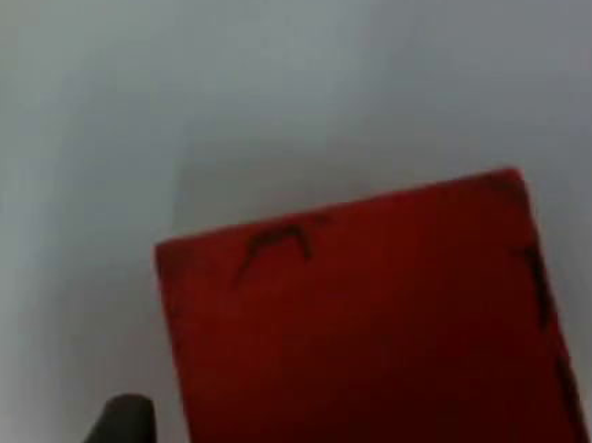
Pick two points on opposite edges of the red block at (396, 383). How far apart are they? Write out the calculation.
Actual size: about 4.7 cm
Edge pixels: (188, 427), (566, 348)
Size in pixels = sqrt((566 - 188)^2 + (427 - 348)^2) = 386 px
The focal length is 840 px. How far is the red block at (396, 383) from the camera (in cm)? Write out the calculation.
Depth = focal length * actual size / size in pixels = 840 * 4.7 / 386 = 10.2 cm
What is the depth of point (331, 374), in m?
0.104
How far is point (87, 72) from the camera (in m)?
0.159
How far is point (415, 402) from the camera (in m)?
0.103
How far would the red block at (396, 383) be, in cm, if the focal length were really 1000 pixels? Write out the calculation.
Depth = focal length * actual size / size in pixels = 1000 * 4.7 / 386 = 12.2 cm
